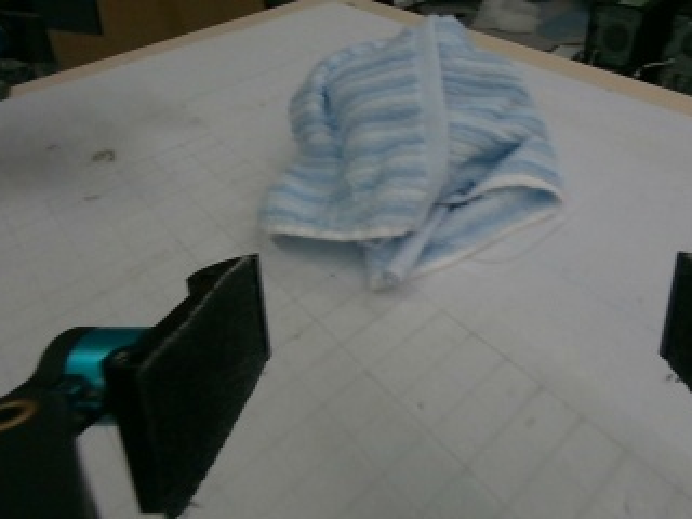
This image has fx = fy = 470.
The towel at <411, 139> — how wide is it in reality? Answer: 0.175 m
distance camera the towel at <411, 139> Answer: 0.243 m
